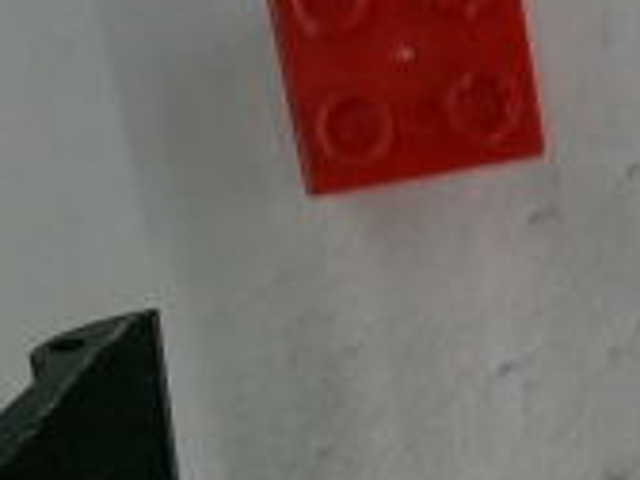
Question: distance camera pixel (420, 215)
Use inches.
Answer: About 5.6 inches.

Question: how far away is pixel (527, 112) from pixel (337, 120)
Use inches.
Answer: About 0.9 inches.

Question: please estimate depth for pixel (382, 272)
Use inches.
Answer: About 5.7 inches.

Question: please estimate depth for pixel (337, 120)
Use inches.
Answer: About 4.1 inches.

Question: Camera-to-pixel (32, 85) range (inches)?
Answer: About 5.7 inches.

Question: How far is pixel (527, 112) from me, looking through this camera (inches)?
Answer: About 4.0 inches.

